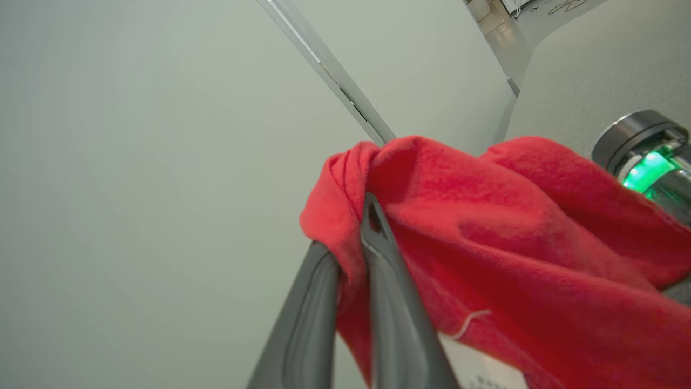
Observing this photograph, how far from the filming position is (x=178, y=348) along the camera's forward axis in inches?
16.19

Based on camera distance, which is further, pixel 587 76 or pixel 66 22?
pixel 587 76

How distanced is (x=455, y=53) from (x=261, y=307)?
3.681ft

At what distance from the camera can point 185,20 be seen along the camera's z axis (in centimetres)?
49.8

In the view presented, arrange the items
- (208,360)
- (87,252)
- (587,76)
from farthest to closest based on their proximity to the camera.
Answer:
(587,76)
(208,360)
(87,252)

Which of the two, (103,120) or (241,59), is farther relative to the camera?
(241,59)

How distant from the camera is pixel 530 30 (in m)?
2.225

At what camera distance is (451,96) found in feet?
3.233

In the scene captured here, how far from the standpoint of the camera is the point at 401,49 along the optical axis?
34.26 inches

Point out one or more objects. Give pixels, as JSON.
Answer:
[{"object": "cloth", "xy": [486, 227]}]

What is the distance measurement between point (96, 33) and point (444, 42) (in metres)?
1.050

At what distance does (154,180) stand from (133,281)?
0.163m

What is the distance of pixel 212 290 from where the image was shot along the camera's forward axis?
1.496 ft

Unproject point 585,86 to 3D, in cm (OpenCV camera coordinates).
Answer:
(57.3, -23.8, 60.0)

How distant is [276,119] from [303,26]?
0.272 meters

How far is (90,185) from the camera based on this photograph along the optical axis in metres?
0.379

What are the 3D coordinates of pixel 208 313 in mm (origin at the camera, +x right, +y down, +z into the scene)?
(-237, 222, 447)

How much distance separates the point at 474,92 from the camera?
1.080 meters
